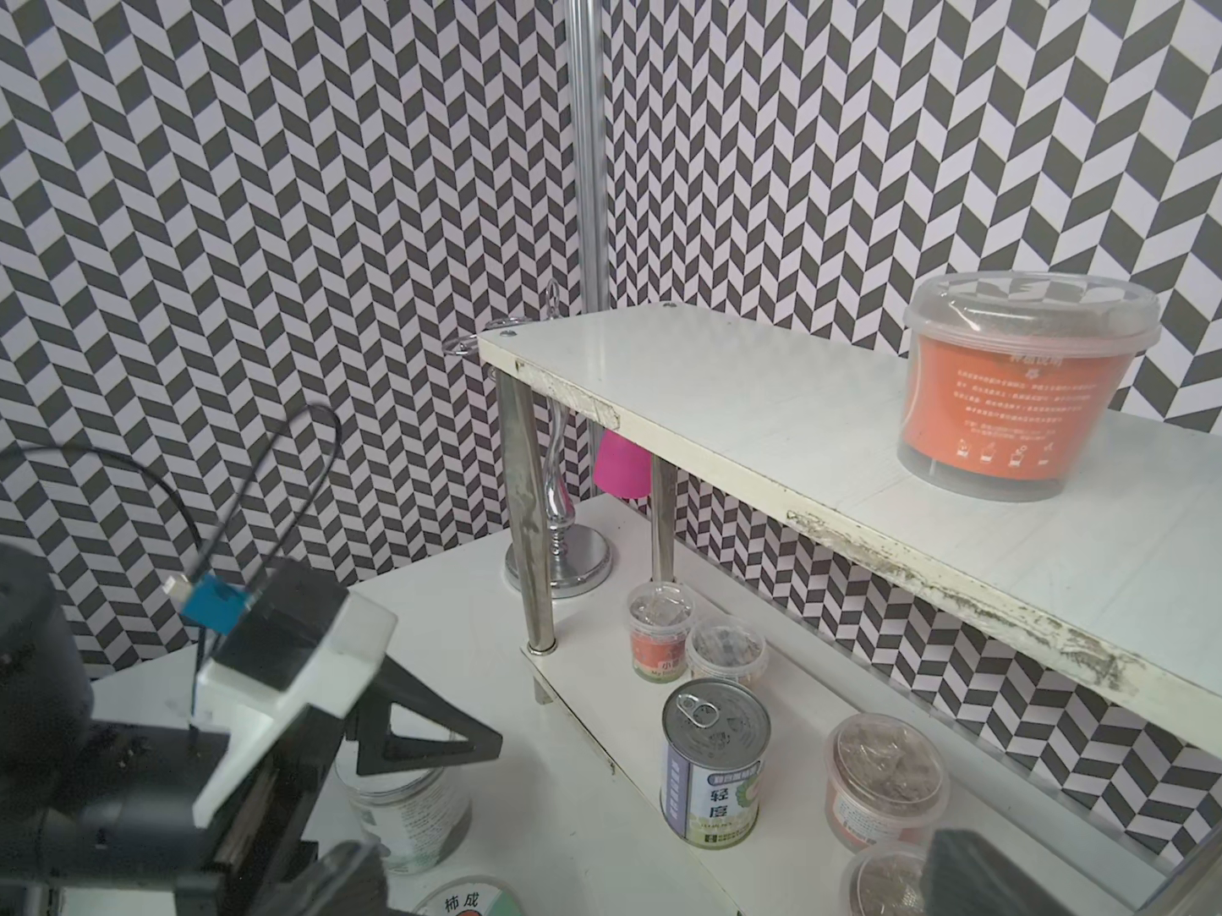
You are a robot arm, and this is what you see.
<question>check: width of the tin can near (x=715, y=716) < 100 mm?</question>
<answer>yes</answer>
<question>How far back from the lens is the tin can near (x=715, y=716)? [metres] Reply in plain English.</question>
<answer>From the viewpoint of this photo, the tin can near (x=715, y=716) is 0.396 m away.</answer>
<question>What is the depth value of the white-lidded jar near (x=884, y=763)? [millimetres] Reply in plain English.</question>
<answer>Looking through the camera, the white-lidded jar near (x=884, y=763) is about 385 mm away.</answer>
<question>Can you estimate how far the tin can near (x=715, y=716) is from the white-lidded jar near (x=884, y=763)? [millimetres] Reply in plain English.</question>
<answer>The distance of the white-lidded jar near (x=884, y=763) from the tin can near (x=715, y=716) is about 116 mm.</answer>
